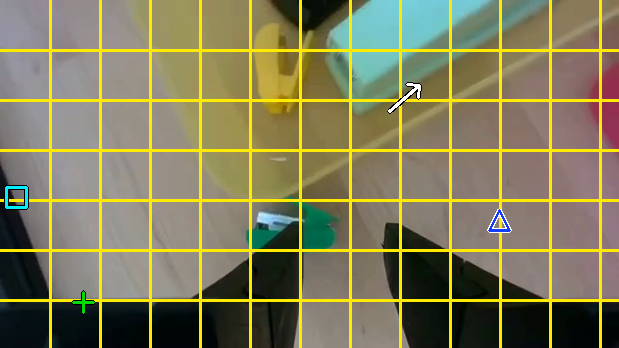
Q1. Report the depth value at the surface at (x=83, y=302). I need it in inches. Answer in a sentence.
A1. By my estimate, the surface at (x=83, y=302) is 1.4 in from the camera.

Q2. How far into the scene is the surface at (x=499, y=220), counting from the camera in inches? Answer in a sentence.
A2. The depth of the surface at (x=499, y=220) is 5.5 in.

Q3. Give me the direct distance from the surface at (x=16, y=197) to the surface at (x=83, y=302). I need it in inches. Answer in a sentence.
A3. The direct distance between the surface at (x=16, y=197) and the surface at (x=83, y=302) works out to 6.8 in.

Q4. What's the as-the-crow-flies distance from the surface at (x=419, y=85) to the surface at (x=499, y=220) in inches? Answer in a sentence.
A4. Taking depth into account, the surface at (x=419, y=85) and the surface at (x=499, y=220) are 2.8 in apart.

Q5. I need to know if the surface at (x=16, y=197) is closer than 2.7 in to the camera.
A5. no

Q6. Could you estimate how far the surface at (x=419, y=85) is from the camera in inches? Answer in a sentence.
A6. The range from the camera to the surface at (x=419, y=85) is 5.8 in.

